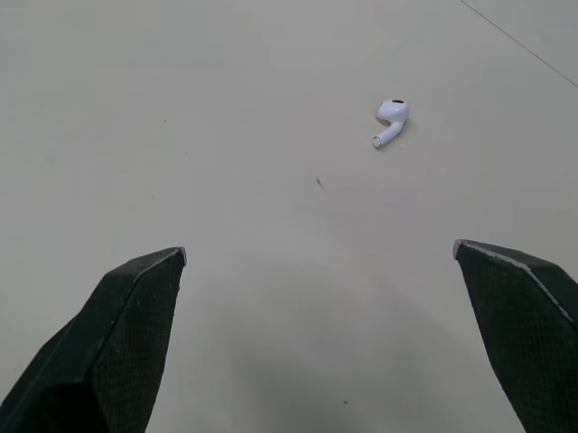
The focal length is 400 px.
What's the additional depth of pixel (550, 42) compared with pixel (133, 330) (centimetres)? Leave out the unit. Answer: 17.3
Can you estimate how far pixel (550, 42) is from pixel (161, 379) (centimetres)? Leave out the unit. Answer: 28.5
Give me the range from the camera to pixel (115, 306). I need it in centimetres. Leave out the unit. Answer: 6.7
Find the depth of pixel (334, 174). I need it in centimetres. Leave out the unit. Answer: 18.3
